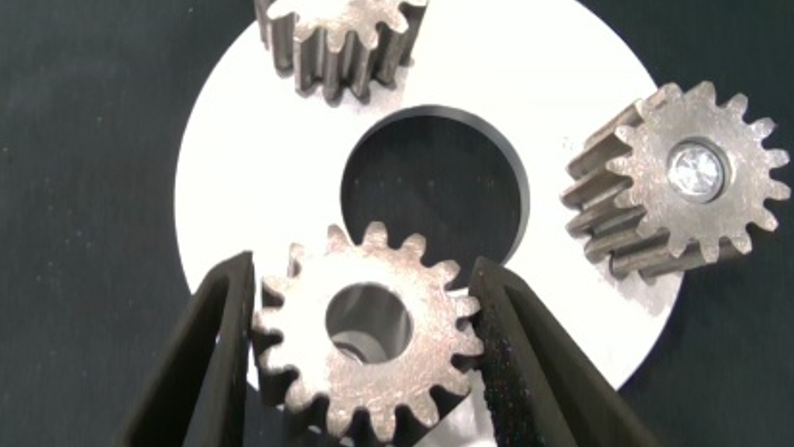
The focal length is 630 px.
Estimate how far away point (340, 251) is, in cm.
11.3
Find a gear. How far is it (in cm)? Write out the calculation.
Location: (669, 191)
Endpoints: (653, 96), (696, 266)
Size in pixels = sqrt((696 - 653)^2 + (266 - 96)^2) = 175 px
Physical size ≈ 4.0 cm
Depth = focal length * physical size / size in pixels = 630 * 4.0 / 175 = 14.4 cm
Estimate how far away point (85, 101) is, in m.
0.176
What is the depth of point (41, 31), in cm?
17.8
